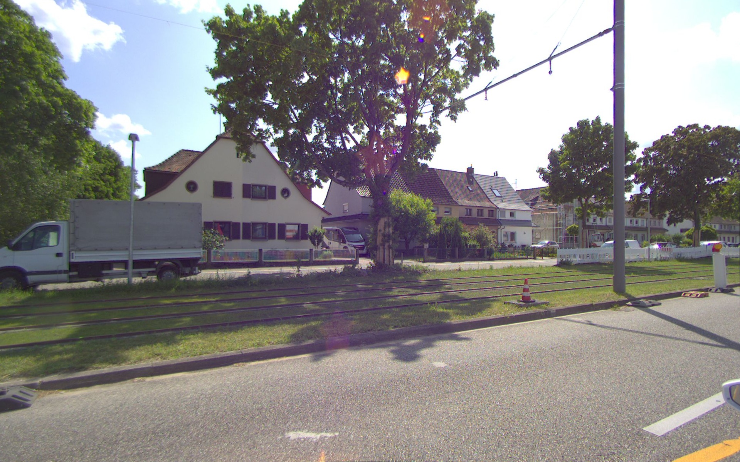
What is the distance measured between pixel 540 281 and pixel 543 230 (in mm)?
44965

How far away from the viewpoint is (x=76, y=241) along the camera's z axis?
11.8 meters

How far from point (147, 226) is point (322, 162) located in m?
7.40

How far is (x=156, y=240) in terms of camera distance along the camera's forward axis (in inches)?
507

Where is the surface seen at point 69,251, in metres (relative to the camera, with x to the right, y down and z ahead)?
(-9.31, 0.51, 11.64)

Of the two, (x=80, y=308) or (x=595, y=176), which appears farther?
(x=595, y=176)

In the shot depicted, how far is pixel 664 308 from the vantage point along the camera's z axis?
848 centimetres

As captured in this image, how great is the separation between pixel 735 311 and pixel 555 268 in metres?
11.6

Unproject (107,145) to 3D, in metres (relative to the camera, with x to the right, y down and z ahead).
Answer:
(-27.38, -8.76, 39.16)

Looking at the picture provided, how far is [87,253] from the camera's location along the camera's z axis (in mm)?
11924

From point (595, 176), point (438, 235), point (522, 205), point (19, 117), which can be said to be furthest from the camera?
point (522, 205)

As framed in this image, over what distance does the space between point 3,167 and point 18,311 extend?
474 inches

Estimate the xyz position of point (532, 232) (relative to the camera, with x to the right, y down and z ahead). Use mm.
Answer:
(23645, -126, 56390)

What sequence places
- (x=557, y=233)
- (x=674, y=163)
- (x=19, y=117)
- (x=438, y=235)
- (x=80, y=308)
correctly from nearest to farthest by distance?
(x=80, y=308) < (x=19, y=117) < (x=438, y=235) < (x=674, y=163) < (x=557, y=233)

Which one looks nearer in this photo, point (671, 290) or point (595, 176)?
point (671, 290)

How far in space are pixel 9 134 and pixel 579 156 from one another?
28.5m

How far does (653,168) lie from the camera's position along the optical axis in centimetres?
3684

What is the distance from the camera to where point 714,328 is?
646 cm

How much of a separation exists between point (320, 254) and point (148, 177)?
1295 centimetres

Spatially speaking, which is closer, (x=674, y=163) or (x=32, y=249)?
(x=32, y=249)

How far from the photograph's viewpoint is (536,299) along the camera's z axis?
8629mm

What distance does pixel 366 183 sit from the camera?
691 inches

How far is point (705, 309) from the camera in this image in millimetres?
8426
